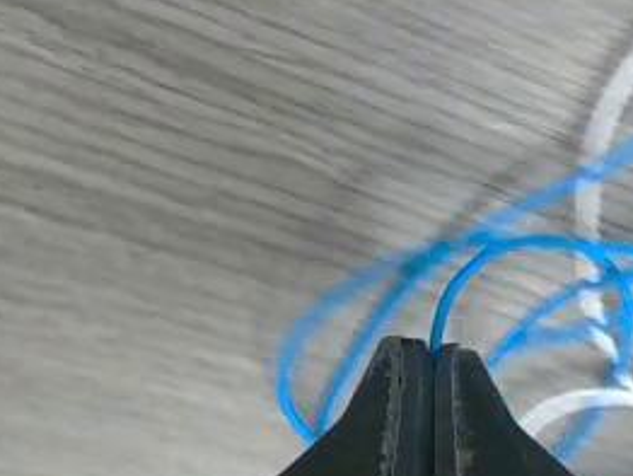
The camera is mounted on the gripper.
Estimate how far from the lens point (390, 13) is.
a. 32.3 cm
b. 68.3 cm
c. 15.3 cm
=> c
How distant is point (554, 42) from point (276, 153)?
a. 5.1 cm
b. 2.3 cm
=> a
What's the z-distance of point (276, 153) from the camera?
a. 15.9 cm
b. 22.8 cm
=> a
For point (443, 349) and point (445, 73), whose distance to the camera is larger?
a. point (445, 73)
b. point (443, 349)
=> a
